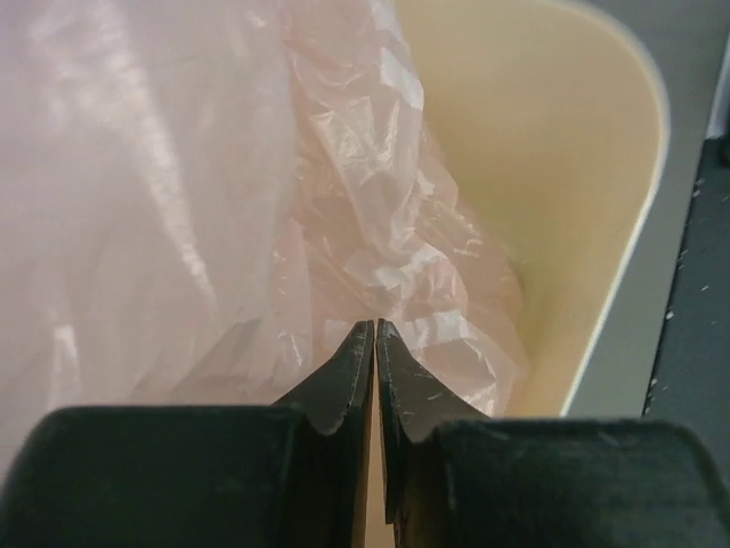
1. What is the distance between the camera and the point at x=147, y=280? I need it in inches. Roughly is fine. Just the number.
13
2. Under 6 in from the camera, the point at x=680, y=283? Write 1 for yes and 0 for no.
0
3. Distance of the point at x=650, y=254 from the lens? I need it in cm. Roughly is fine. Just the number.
36
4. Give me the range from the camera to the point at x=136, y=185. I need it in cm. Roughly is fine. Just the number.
34
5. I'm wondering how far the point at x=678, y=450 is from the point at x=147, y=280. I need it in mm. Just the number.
348
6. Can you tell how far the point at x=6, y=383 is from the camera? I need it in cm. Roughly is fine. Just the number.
32
